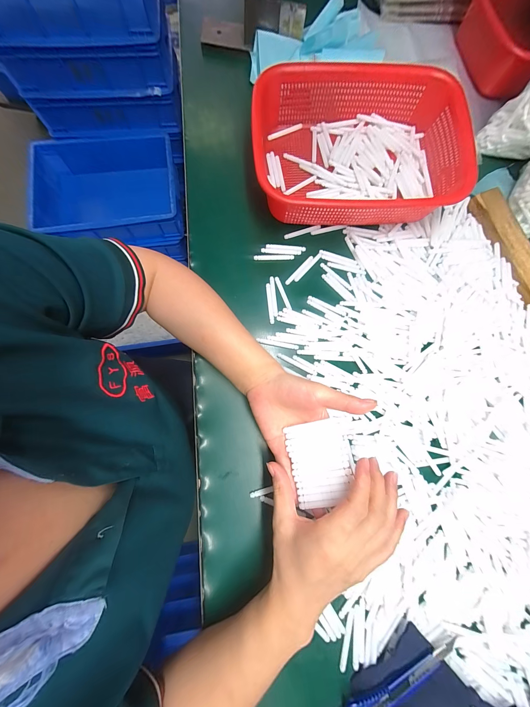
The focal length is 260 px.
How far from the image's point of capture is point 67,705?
0.493ft

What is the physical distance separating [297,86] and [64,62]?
688 millimetres

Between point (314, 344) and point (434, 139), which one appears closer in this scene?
point (314, 344)

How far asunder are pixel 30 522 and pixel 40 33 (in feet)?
3.278

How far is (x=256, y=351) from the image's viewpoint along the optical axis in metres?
0.295

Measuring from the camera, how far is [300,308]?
36.2cm

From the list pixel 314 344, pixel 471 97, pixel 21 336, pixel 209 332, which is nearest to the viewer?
pixel 21 336

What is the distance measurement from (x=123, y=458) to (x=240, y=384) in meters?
0.132

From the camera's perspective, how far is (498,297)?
0.376m

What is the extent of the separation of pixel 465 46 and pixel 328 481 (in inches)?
31.18

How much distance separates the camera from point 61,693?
0.151 meters

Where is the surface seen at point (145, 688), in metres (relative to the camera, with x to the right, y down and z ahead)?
(-0.110, 0.309, 0.237)

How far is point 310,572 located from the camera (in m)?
0.220

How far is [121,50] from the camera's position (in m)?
0.620

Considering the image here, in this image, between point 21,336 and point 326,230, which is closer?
point 21,336

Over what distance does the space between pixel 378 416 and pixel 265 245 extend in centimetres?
28.6

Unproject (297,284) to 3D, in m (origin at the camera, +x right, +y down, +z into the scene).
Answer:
(0.047, -0.099, 0.372)

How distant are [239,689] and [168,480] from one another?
0.185m

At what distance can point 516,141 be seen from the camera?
1.305 feet

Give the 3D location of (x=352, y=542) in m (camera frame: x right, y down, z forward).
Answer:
(0.075, 0.161, 0.220)

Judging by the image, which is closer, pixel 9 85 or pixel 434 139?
pixel 434 139

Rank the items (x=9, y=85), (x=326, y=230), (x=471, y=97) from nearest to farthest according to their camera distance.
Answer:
(x=326, y=230), (x=471, y=97), (x=9, y=85)

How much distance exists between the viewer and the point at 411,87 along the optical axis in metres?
0.359
